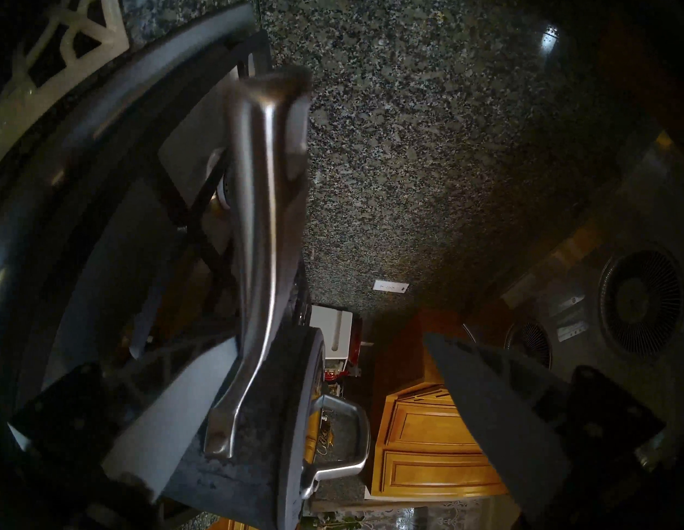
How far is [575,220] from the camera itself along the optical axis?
474mm

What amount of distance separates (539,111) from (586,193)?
213 mm

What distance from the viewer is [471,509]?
171.5cm

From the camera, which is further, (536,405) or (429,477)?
(429,477)

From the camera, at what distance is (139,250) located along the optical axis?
15.6 centimetres

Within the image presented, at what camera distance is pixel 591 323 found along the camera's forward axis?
47.1 centimetres

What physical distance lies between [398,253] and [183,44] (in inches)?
25.44

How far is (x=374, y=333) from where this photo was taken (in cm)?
141.2

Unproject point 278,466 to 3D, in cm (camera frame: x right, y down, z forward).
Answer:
(-3.2, 10.1, 12.0)

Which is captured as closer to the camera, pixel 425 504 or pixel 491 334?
pixel 491 334

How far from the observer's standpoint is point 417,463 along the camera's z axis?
1.545 m

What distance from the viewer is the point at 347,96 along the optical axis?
14.94 inches

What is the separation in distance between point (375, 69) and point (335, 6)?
98 millimetres

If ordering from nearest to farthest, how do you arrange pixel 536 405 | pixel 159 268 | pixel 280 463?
pixel 536 405
pixel 280 463
pixel 159 268

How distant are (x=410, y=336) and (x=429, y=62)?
1.016 meters

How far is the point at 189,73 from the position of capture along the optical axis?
0.551 feet

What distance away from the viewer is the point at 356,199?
569 millimetres

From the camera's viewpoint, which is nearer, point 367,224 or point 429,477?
point 367,224

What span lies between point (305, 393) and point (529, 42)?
1.521 ft

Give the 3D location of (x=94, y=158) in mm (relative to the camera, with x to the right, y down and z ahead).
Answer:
(-134, -58, 116)

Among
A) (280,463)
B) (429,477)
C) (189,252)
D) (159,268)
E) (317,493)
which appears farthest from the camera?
(317,493)

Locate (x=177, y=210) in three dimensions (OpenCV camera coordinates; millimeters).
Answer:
(-114, -38, 173)

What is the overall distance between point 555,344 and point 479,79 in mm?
606
